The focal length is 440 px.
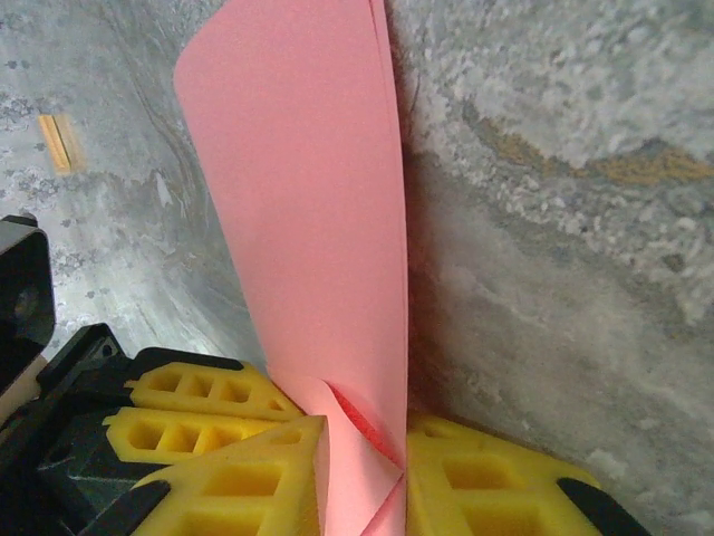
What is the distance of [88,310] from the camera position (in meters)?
0.680

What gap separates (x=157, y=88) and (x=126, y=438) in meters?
0.135

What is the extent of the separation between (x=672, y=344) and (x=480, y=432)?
0.037 metres

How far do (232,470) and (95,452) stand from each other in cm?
7.7

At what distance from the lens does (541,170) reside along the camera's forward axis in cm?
6.1

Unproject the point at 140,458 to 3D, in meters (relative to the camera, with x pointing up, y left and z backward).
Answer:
(-0.054, 0.062, -0.122)

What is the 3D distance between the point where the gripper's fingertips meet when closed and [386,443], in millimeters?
19

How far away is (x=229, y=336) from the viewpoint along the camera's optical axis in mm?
201

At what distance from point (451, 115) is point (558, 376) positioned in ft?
0.147

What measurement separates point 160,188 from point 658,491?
0.226 metres

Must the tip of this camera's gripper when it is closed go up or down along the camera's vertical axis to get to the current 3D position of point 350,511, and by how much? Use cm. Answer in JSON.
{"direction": "down", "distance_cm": 3.9}

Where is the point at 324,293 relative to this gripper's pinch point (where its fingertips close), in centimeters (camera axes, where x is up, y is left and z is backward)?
(2.9, 1.0, -2.2)

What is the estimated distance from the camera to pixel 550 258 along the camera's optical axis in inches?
2.49

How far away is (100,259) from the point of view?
52.7 centimetres

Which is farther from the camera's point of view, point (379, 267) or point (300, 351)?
point (300, 351)

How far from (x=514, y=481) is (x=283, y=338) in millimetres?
92

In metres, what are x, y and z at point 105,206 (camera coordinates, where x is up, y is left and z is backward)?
(0.055, 0.223, -0.381)

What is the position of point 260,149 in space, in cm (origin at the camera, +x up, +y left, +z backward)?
(3.3, 2.7, -11.9)

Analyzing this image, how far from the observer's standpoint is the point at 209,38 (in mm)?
125

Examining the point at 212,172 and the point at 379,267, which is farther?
the point at 212,172

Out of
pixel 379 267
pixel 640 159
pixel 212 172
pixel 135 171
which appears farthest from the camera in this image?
pixel 135 171

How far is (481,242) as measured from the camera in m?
0.072

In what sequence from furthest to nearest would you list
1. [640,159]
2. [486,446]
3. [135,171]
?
[135,171], [486,446], [640,159]

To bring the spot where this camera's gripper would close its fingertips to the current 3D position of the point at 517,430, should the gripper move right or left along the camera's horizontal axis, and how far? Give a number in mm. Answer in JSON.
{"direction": "right", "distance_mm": 28}

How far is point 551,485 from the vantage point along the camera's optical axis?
62 mm

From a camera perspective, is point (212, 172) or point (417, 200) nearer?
point (417, 200)

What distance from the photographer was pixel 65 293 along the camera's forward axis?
0.662 metres
